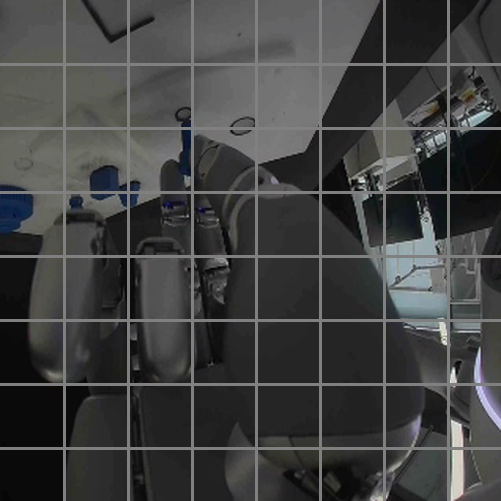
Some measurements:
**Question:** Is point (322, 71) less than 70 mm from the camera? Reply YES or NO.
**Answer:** NO

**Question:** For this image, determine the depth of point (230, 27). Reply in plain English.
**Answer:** The camera is 79 mm from point (230, 27).

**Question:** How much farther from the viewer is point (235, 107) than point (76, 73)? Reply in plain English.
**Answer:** Close to 67 mm.

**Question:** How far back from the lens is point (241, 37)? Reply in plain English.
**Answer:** Maybe 85 mm.

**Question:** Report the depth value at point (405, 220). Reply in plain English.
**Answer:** Around 1312 mm.

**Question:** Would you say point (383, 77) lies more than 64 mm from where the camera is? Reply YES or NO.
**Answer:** YES

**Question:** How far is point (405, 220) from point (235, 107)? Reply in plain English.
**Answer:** Best guess: 1651 mm.

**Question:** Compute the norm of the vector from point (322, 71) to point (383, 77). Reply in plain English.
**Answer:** I'd say 74 mm.

